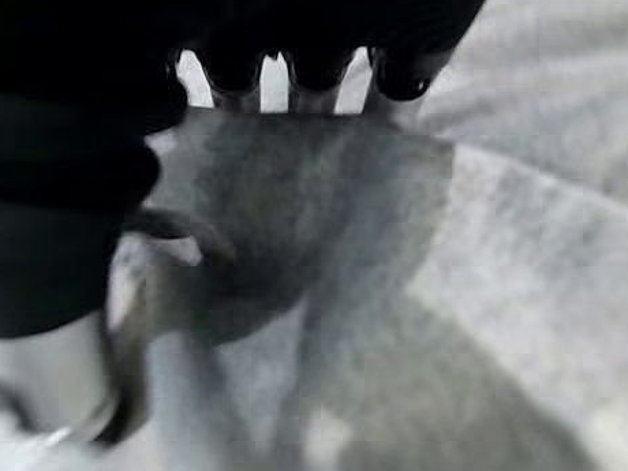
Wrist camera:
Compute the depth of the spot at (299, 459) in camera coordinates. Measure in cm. About 10.1 centimetres.
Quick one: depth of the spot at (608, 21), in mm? 184 millimetres from the camera.
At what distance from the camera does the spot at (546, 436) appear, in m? Approximately 0.108 metres.
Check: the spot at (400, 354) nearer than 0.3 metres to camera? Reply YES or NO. YES
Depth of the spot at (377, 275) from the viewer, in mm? I'd estimate 130 millimetres.
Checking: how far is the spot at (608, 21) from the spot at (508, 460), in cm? The distance is about 16.8 centimetres.
